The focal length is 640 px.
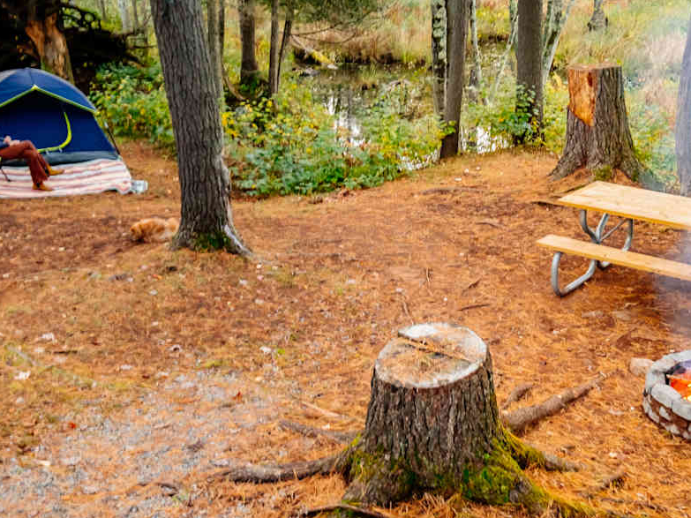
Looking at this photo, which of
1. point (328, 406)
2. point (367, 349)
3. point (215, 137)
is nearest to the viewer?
point (328, 406)

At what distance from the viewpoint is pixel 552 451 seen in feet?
10.6

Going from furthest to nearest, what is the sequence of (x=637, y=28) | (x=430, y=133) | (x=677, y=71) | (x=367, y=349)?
(x=637, y=28), (x=677, y=71), (x=430, y=133), (x=367, y=349)

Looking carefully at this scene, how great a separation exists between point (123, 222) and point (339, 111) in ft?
29.9

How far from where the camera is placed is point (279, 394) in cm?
410

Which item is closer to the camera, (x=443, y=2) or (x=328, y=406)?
(x=328, y=406)

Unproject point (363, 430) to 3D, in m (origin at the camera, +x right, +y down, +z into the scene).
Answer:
(0.09, 0.73, 2.83)

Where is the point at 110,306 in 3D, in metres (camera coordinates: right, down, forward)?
(-1.75, 0.35, 5.19)

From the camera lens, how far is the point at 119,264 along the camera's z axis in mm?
6032

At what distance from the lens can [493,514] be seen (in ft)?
8.22

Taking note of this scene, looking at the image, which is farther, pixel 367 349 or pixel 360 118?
pixel 360 118

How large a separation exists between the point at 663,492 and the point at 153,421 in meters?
2.69

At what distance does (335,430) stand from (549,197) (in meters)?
4.68

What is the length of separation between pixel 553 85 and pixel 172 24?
36.5 ft

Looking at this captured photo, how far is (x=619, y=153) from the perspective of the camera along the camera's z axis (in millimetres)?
7093

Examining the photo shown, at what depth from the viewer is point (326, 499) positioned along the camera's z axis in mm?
2700

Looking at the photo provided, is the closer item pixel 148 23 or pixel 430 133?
pixel 430 133

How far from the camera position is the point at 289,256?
6.26 m

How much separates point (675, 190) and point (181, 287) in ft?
18.2

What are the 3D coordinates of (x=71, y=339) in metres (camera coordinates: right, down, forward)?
(-1.85, 0.54, 4.75)

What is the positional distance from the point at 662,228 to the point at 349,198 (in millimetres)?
4209

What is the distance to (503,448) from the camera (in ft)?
8.80

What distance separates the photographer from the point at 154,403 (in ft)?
13.2
